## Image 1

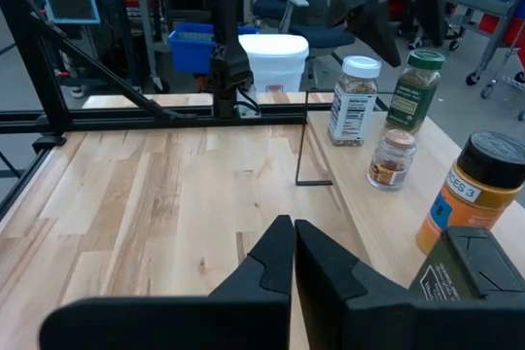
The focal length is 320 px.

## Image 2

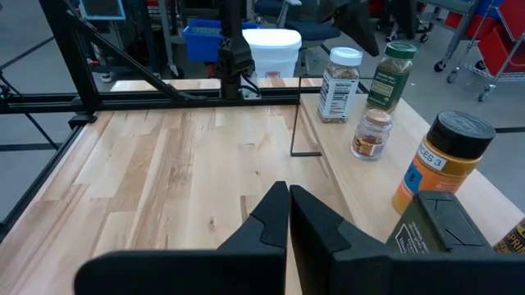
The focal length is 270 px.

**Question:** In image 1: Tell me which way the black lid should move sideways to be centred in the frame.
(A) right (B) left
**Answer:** (B) left

